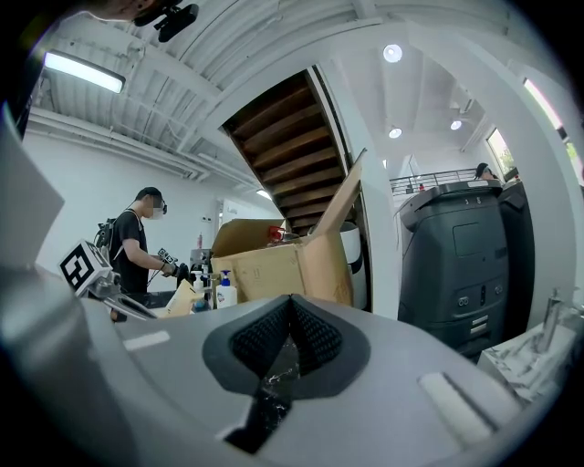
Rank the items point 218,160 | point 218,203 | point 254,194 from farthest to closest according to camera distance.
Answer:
point 254,194 → point 218,203 → point 218,160

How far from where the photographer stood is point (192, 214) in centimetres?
225.4

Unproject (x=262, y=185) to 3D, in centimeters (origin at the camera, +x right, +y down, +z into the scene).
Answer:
(-48.9, -69.7, 210.9)

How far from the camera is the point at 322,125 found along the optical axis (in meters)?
1.383

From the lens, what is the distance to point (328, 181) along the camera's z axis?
190.1cm

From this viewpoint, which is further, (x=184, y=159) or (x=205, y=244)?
(x=205, y=244)

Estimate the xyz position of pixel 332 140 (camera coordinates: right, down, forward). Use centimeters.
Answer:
(45.6, -103.6, 140.4)

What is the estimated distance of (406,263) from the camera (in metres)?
0.617

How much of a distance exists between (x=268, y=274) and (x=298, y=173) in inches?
71.85

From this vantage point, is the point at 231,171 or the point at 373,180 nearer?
the point at 373,180

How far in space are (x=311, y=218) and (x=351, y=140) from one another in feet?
6.427

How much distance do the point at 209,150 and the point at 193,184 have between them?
821 millimetres

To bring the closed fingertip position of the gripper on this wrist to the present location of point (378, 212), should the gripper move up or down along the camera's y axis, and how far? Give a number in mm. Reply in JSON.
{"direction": "up", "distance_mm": 119}

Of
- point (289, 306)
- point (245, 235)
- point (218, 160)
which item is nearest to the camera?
point (289, 306)

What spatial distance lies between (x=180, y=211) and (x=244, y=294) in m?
2.525

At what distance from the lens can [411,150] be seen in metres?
3.684

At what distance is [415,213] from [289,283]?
0.635 m

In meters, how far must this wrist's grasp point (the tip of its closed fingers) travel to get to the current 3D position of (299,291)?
0.258

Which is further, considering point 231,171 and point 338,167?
point 231,171

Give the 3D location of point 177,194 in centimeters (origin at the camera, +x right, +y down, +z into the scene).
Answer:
(-210.0, -63.1, 203.9)

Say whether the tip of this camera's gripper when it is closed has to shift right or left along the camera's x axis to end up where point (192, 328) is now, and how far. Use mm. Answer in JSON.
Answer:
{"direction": "left", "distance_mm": 45}

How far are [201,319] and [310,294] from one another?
310 mm

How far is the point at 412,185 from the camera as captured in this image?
4157mm

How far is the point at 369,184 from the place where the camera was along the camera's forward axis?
50.3cm

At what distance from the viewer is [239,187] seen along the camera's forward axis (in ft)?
9.844

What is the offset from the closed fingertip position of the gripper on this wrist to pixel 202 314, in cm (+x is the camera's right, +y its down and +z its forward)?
(-5.0, 0.0, -3.7)

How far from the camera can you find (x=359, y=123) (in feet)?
1.775
